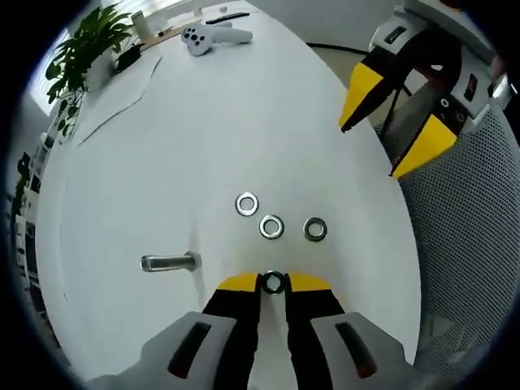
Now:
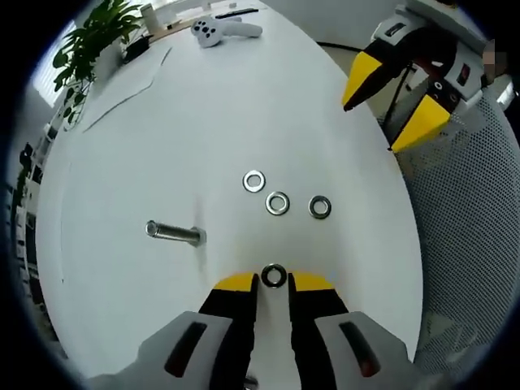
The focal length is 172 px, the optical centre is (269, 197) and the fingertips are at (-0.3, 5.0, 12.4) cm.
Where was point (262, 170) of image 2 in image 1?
[255, 192]
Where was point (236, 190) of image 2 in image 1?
[228, 212]
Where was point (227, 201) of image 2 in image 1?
[221, 221]
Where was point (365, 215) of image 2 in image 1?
[363, 234]
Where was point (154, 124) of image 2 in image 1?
[146, 141]
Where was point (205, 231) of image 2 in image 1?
[200, 254]
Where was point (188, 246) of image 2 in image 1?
[184, 269]
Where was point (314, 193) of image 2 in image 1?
[310, 215]
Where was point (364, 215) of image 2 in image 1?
[362, 234]
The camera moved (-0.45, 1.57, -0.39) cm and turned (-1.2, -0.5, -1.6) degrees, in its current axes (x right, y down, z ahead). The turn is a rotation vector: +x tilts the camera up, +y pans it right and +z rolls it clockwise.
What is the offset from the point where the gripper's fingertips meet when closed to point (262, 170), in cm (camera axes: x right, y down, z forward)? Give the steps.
In image 1: (255, 192)
Lens distortion: small
With the camera's turn undone = (255, 192) rotated by (1.2, 0.5, 1.6) degrees = (257, 188)
Shift in y = 188 - 170 = 18 px
Pixels from centre = 188 - 197 = -9 px
Depth = (focal length * move down - pixels from centre * move ahead) / shift = (172 * 1.57 - (-9) * (-0.39)) / 18 = (270.04 - 3.51) / 18 = 266.53 / 18 = 14.8 cm
Right of the camera = (x - centre x) * depth / focal length = (262 - 269) * 14.8 / 172 = -0.6 cm
Down from the camera = (y - centre y) * depth / focal length = (170 - 197) * 14.8 / 172 = -2.3 cm
From the fingertips = (right, down, depth) - fingertips = (-0.6, -2.3, 14.8) - (-0.3, 5.0, 12.4) = (-0.3, -7.3, 2.4) cm
Between the fingers? no
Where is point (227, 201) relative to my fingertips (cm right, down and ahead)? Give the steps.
In image 1: (221, 221)
Lens distortion: too large to triangulate
Estimated depth: about 14.1 cm
Right of the camera = (x - centre x) * depth / focal length = (227 - 269) * 14.1 / 172 = -3.4 cm
Down from the camera = (y - centre y) * depth / focal length = (201 - 197) * 14.1 / 172 = 0.3 cm
From the fingertips = (right, down, depth) - fingertips = (-3.4, 0.3, 14.1) - (-0.3, 5.0, 12.4) = (-3.1, -4.7, 1.7) cm
Between the fingers? no
